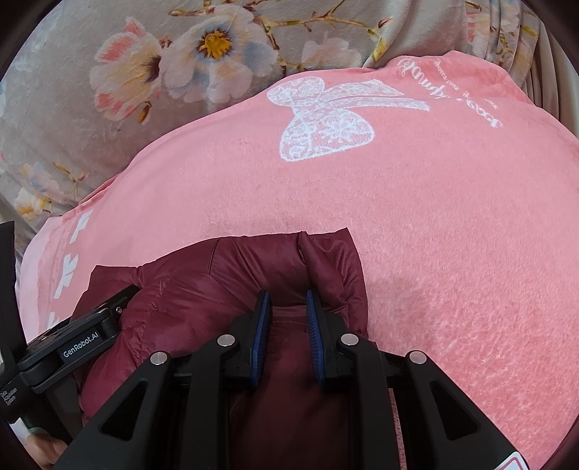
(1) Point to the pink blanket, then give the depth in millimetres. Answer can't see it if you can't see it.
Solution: [434, 217], 131 millimeters
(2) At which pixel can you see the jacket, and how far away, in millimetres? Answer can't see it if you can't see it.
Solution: [253, 268], 119 millimeters
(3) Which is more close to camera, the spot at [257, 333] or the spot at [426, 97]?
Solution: The spot at [257, 333].
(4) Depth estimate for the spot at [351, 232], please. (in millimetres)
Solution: 146 millimeters.
